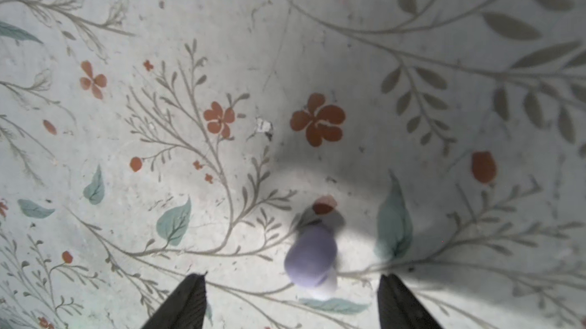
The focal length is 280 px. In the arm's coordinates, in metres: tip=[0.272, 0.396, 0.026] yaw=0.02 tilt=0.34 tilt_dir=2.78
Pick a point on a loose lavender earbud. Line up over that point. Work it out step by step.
Loose lavender earbud: pixel (310, 259)
Going straight down, the gripper lands at: (301, 276)
Offset right in the image ≈ 0.003 m
Offset up in the image ≈ 0.007 m
Image right, in the arm's axes = (cos(yaw), sin(yaw)) = (cos(0.02), sin(0.02)) = (1.000, 0.020)
Image up, in the arm's axes = (-sin(yaw), cos(yaw)) = (-0.020, 1.000)
Move = offset right × image right + offset up × image up = 0.003 × (1.000, 0.020) + 0.007 × (-0.020, 1.000) = (0.003, 0.007) m
Target = tip + move = (0.272, 0.396) + (0.003, 0.007) = (0.275, 0.403) m
Distance to move = √(0.003² + 0.007²) = 0.008 m
Lined up already (within 0.02 m)? 0.008 < 0.02, so yes
